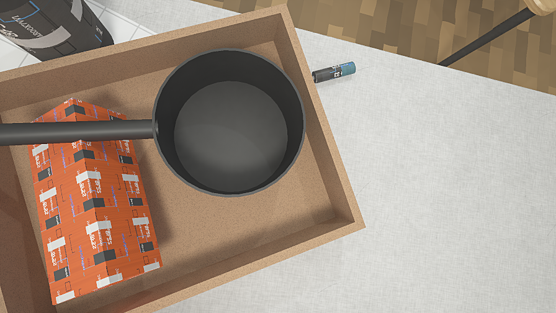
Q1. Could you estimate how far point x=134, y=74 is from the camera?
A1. 40.9 cm

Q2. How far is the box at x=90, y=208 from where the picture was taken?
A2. 28.7 cm

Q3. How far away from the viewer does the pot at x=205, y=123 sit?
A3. 41.9 cm

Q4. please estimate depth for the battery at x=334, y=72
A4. 44.5 cm

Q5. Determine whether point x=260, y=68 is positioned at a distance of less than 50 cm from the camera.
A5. yes

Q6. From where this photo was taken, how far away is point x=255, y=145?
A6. 42.6 cm

